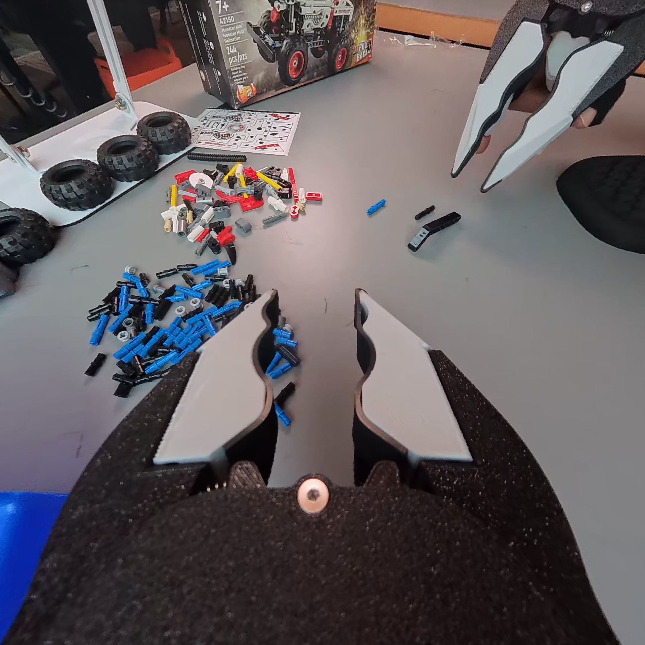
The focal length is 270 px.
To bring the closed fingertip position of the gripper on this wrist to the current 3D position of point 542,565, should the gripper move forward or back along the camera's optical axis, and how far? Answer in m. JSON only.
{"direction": "back", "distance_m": 0.106}

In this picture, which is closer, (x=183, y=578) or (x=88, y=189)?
(x=183, y=578)

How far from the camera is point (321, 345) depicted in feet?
0.64

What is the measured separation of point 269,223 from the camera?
10.30 inches

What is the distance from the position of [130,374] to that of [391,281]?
0.665 ft

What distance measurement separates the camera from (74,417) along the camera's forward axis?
0.564 ft

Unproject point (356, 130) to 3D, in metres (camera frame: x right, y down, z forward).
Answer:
(0.044, -0.246, 0.347)

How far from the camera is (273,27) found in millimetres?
337

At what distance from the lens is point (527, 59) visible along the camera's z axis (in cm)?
20.0

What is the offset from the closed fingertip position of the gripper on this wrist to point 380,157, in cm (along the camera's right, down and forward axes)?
(6.8, -17.9, 16.4)

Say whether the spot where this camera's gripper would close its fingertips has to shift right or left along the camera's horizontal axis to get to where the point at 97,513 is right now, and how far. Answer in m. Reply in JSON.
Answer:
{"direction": "left", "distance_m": 0.044}

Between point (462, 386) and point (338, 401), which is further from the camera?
point (338, 401)

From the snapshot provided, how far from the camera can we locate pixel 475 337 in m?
0.20

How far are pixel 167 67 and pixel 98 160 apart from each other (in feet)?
6.29

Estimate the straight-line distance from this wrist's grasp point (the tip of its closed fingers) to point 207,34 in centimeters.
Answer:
39.4

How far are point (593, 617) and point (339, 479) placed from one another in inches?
4.90

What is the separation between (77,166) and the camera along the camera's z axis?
0.26m

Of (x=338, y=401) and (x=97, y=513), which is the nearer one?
(x=97, y=513)

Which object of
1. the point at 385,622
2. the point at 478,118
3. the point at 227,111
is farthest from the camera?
the point at 227,111

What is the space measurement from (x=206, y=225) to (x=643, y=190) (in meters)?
0.41

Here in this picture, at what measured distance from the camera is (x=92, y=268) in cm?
23.5

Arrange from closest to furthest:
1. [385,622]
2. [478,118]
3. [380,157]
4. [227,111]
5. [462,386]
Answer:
[385,622] < [462,386] < [478,118] < [380,157] < [227,111]

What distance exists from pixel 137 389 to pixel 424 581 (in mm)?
197

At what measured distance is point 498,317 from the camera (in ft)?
0.68

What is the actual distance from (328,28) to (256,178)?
0.28 m

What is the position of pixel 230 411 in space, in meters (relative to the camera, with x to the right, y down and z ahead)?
(-0.025, 0.024, 0.073)

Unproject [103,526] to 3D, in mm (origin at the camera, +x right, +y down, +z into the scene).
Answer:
(-41, 38, 51)
